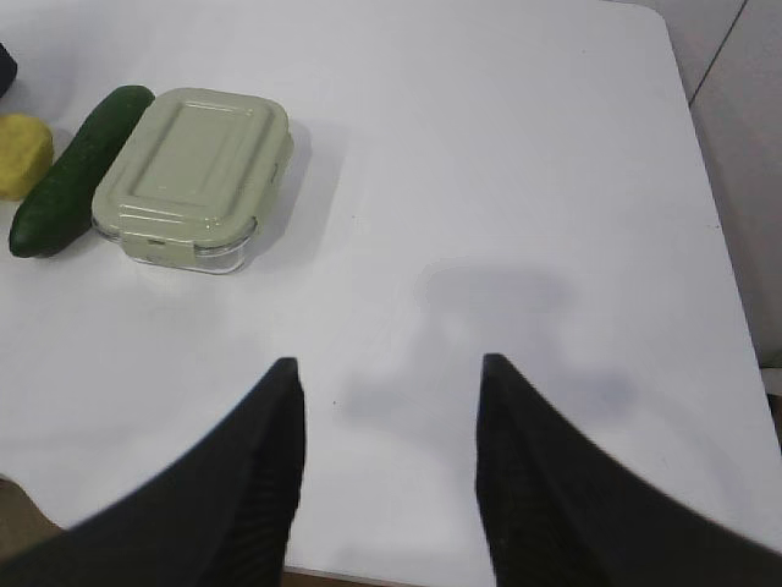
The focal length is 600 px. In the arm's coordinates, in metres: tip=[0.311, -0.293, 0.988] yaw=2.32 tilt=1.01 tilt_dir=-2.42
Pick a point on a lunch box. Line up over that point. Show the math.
Lunch box: pixel (193, 175)
Going straight down, the gripper lands at: (362, 562)
Gap right in the picture ≈ -0.112 m
Gap up in the picture ≈ 0.222 m
Picture right, in the arm's axes = (cos(yaw), sin(yaw)) = (cos(2.32), sin(2.32)) = (-0.681, 0.732)
Picture up, in the arm's axes = (-sin(yaw), cos(yaw)) = (-0.732, -0.681)
Move = gap right × picture right + gap up × picture up = -0.112 × (-0.681, 0.732) + 0.222 × (-0.732, -0.681) = (-0.086, -0.233) m
Target = tip + move = (0.311, -0.293) + (-0.086, -0.233) = (0.225, -0.526) m
Length of the move = √((-0.086)² + (-0.233)²) = 0.248 m
Lined up before the move (within 0.02 m)? 0.248 ≥ 0.02, so no
